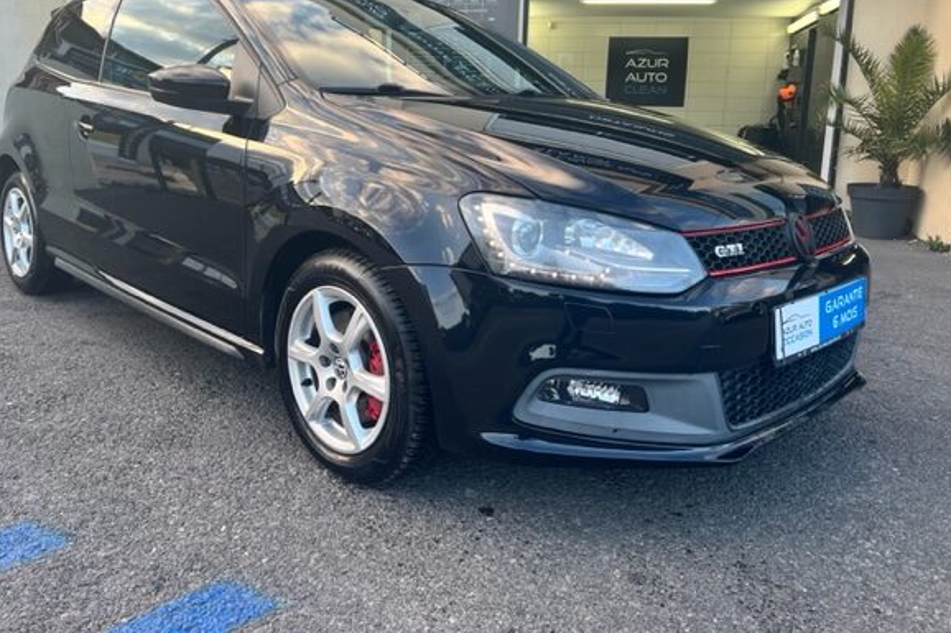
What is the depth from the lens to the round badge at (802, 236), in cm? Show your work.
Edges: (795, 213), (808, 259)
Real span across the view ≈ 11.6 cm
Span in the image = √((808 - 795)² + (259 - 213)²) = 48 px
Focal length ≈ 790 px
Distance from the camera = focal length · real span / span in the image = 790 · 11.6 / 48 = 190.9 cm
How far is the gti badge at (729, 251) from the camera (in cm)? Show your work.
Edges: (714, 252), (744, 248)
Real span across the view ≈ 6.5 cm
Span in the image = √((744 - 714)² + (252 - 248)²) = 30 px
Distance from the camera = focal length · real span / span in the image = 790 · 6.5 / 30 = 171.2 cm
